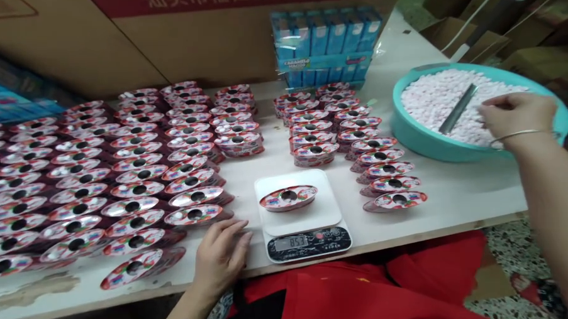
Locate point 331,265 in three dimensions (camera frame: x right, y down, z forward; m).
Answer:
(0.084, 0.244, 0.316)

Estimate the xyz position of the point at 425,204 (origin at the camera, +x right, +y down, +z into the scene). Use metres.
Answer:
(0.284, 0.121, 0.368)

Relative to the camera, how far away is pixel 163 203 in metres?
0.362

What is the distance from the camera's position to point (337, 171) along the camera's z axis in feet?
1.364

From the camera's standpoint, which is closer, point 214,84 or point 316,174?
point 316,174

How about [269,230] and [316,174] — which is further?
[316,174]

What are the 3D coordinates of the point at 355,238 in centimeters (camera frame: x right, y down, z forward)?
(12.9, 18.9, 32.8)

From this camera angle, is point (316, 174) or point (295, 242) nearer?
point (295, 242)

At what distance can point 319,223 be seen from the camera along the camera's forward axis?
322mm

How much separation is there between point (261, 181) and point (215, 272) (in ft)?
0.657

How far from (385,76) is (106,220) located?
0.759m

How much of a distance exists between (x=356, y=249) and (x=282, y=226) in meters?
0.141

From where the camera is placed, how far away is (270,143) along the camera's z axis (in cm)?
47.8

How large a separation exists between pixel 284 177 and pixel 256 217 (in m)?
0.116

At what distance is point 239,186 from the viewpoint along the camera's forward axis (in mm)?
418

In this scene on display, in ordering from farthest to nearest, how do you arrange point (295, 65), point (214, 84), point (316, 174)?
1. point (214, 84)
2. point (295, 65)
3. point (316, 174)

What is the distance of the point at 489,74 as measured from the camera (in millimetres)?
428

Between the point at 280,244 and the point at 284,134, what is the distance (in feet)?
1.046

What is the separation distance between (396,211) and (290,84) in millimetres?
465

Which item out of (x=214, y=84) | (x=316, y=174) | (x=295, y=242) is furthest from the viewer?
(x=214, y=84)

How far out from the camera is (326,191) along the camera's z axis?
0.349 m

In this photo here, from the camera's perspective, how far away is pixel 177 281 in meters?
0.321

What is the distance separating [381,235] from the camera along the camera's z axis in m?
0.331
